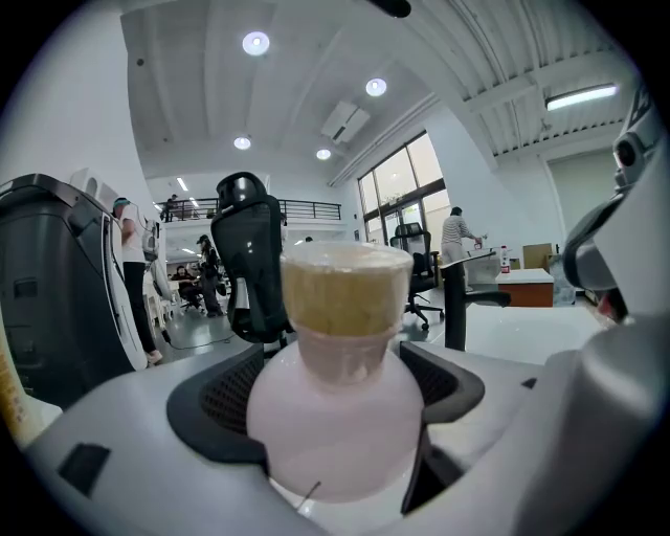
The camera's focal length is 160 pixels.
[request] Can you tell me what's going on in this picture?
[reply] A wide-angle view of a bright, high-ceilinged workspace shows a pale, round-bottomed container with a tan upper part held close to the camera, with office chairs and several people in the background.
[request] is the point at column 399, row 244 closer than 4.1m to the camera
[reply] yes
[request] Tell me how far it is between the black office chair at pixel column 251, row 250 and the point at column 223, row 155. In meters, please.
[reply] 6.24m
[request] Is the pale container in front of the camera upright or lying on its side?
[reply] It is upright.
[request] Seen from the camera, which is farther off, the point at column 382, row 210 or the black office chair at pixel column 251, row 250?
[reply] the point at column 382, row 210
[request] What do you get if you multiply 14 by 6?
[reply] 14 multiplied by 6 is 84.
